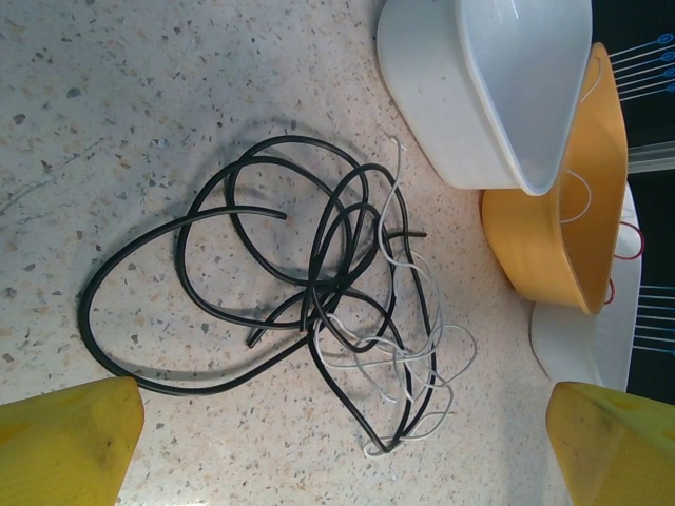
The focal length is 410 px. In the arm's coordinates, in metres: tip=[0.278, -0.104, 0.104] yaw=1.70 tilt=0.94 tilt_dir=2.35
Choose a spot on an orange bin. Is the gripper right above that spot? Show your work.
Orange bin: pixel (559, 265)
Going straight down, the gripper lands at: (164, 347)
Offset right in the picture ~ 0.273 m
Offset up in the picture ~ 0.033 m
Picture right, in the arm's axes = (cos(yaw), sin(yaw)) = (cos(1.70), sin(1.70)) = (-0.129, 0.992)
Picture up, in the arm's axes = (-sin(yaw), cos(yaw)) = (-0.992, -0.129)
Move = offset right * picture right + offset up * picture up = 0.273 * (-0.129, 0.992) + 0.033 * (-0.992, -0.129) = (-0.068, 0.267) m
New position = tip + move = (0.278, -0.104) + (-0.068, 0.267) = (0.210, 0.163) m
Distance to move = sqrt((-0.068)**2 + 0.267**2) = 0.276 m
Lined up (within 0.02 m)? 0.276 >= 0.02, so no
